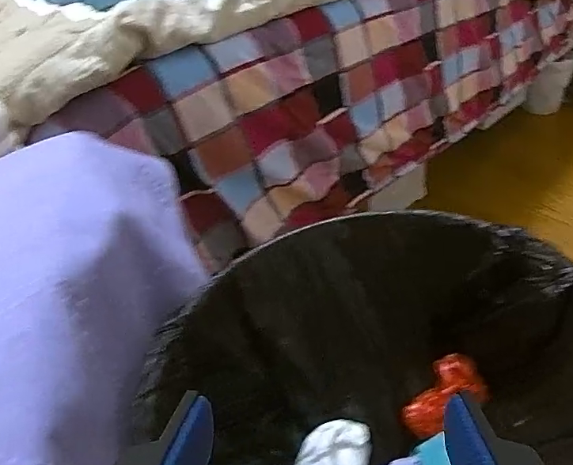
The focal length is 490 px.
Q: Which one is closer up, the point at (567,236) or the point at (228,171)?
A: The point at (228,171).
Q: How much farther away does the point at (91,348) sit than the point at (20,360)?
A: 34 millimeters.
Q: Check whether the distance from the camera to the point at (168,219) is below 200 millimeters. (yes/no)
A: No.
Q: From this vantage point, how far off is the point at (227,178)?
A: 607 millimeters.
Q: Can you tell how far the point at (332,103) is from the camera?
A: 697 millimeters.
